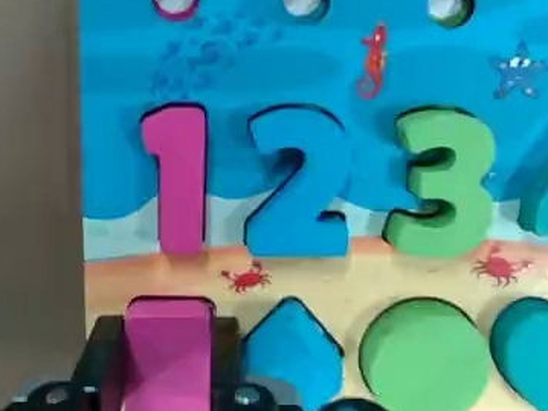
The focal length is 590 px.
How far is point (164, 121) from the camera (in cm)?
14.8
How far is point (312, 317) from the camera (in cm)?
16.0
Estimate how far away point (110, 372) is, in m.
0.127
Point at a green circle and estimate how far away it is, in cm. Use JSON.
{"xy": [423, 358], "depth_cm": 15.8}
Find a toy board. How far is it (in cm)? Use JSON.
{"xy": [383, 17], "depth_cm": 14.7}
